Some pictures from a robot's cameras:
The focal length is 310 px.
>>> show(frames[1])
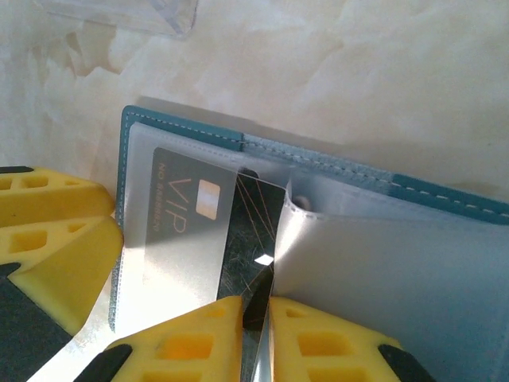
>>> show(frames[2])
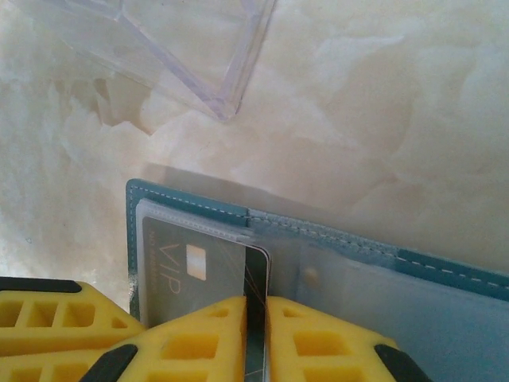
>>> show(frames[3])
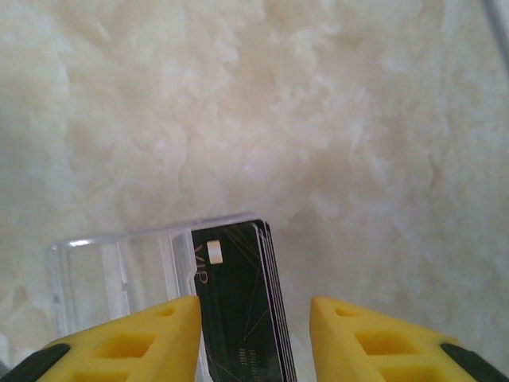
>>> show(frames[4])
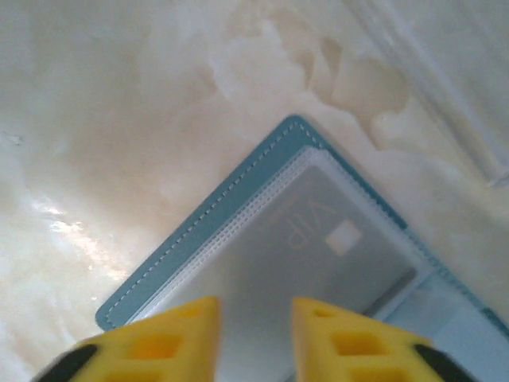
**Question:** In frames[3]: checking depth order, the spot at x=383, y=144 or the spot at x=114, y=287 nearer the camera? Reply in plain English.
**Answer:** The spot at x=114, y=287 is in front.

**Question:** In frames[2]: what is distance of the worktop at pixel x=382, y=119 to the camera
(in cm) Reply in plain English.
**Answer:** Roughly 8.1 cm.

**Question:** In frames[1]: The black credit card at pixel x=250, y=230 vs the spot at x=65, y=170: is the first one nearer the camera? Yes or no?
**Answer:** Yes.

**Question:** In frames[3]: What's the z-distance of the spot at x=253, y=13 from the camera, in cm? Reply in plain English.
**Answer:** Somewhere near 23.8 cm.

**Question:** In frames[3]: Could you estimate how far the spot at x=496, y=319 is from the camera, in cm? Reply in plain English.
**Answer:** That's 25.7 cm.

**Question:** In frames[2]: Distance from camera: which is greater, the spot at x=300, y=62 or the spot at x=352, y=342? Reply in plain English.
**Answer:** The spot at x=300, y=62, I'd say.

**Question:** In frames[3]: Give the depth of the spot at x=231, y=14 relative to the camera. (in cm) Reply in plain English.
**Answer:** Depth: 23.4 cm.

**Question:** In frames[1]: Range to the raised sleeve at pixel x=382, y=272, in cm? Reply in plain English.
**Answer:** It's about 7.3 cm away.

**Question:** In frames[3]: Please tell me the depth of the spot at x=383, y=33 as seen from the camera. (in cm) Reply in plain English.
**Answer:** I'd say 26.4 cm.

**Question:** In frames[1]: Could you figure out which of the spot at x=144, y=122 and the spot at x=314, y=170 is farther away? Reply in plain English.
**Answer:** The spot at x=144, y=122 is the farther one.

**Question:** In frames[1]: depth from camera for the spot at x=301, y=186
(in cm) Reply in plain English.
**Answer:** Estimated at 8.2 cm.

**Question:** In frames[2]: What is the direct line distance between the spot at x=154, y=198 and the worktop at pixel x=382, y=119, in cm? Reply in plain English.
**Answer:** About 8.3 cm apart.

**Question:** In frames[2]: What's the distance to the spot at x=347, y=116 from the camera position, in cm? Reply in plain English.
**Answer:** I'd say 8.6 cm.

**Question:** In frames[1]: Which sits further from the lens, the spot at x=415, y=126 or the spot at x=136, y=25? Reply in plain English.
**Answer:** It's the spot at x=136, y=25.

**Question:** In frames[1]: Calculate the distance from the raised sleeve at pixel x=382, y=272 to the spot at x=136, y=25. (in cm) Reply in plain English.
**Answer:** ~12.3 cm

